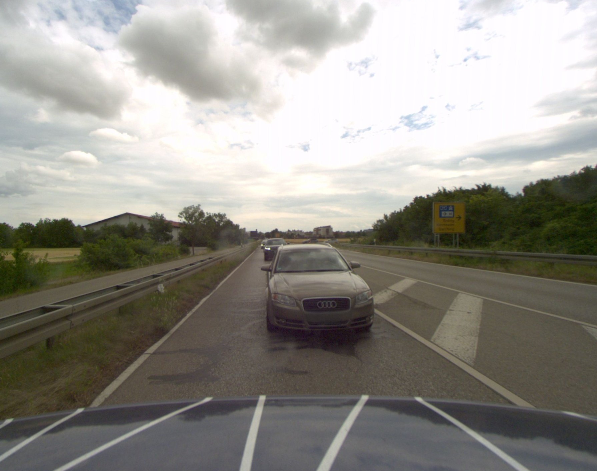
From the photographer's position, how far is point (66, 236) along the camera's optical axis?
2681 inches

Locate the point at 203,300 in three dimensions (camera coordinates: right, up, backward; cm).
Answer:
(-280, -187, -840)

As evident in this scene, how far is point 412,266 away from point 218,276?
997cm

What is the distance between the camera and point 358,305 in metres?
4.78

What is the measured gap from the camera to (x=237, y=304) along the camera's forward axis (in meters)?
7.92

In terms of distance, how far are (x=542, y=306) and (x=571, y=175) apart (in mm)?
26542

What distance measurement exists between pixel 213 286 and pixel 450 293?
734 centimetres

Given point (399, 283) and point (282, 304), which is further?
point (399, 283)

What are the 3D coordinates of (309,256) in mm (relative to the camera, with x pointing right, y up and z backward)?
(169, -430, -6233)

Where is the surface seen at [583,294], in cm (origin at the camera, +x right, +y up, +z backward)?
(712, -153, -864)

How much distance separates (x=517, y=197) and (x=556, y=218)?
468 inches

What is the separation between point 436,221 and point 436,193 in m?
16.4

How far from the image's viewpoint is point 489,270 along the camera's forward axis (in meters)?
13.4

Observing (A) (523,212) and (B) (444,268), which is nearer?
(B) (444,268)

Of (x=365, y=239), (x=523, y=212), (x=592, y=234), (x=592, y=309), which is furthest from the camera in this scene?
(x=365, y=239)

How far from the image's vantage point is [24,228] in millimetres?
67322

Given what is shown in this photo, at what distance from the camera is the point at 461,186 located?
1429 inches

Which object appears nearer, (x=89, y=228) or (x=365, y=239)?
(x=365, y=239)

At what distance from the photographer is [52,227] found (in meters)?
68.0

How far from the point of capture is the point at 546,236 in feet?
72.2

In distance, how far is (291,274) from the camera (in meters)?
6.83

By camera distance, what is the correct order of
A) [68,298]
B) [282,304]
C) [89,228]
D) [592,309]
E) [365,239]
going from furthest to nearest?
1. [89,228]
2. [365,239]
3. [68,298]
4. [592,309]
5. [282,304]

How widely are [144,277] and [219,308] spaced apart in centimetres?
902
